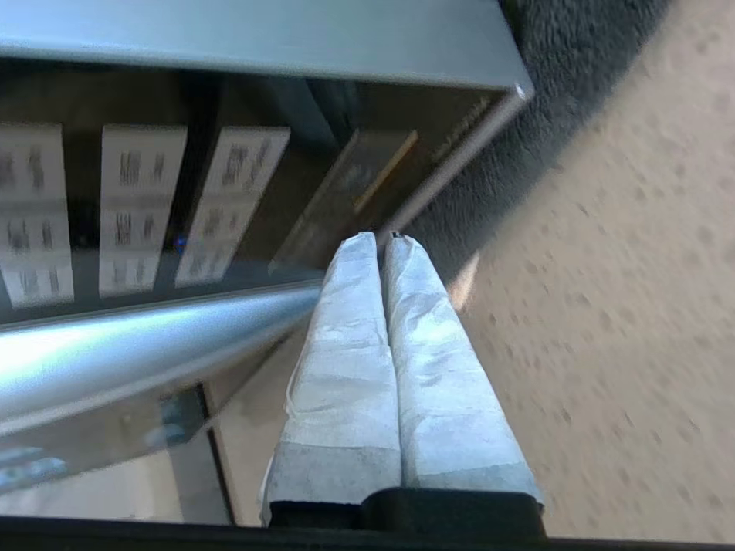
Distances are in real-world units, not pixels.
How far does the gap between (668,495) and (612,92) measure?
4.32 inches

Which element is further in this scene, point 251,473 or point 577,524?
point 251,473

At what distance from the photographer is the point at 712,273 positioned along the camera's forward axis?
0.410 feet

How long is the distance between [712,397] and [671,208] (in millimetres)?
48

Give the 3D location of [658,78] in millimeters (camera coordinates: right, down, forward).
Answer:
(72, -49, 128)

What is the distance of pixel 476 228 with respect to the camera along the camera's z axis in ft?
0.570

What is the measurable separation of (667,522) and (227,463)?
0.404m

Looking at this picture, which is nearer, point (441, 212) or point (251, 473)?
point (441, 212)

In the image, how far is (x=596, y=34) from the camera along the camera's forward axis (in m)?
0.131

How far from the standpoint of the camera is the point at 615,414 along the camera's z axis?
149 mm

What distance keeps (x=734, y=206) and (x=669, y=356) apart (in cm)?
4.0

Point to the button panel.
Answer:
[58, 207]

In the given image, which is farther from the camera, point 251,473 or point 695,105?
point 251,473

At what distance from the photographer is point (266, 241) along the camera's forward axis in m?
0.137

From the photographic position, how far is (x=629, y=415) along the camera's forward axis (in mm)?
145

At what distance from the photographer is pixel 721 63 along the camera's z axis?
118 mm

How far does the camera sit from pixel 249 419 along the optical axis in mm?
397

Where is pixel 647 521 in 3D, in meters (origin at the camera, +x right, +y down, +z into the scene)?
(0.079, 0.069, 0.145)
